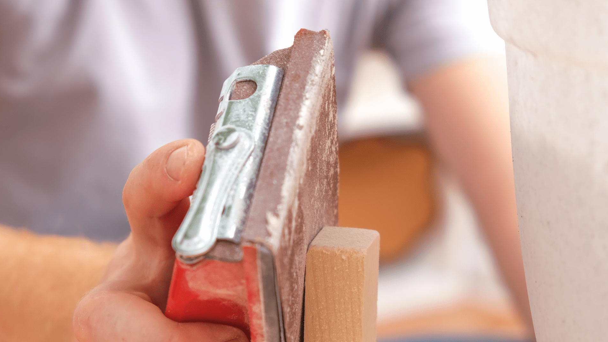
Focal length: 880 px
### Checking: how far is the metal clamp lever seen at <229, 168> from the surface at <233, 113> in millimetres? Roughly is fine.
24mm

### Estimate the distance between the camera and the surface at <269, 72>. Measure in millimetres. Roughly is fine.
305mm

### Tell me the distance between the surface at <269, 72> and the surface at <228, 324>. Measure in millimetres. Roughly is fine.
91mm

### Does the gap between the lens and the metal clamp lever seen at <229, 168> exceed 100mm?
yes

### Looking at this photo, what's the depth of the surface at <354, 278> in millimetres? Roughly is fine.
320mm

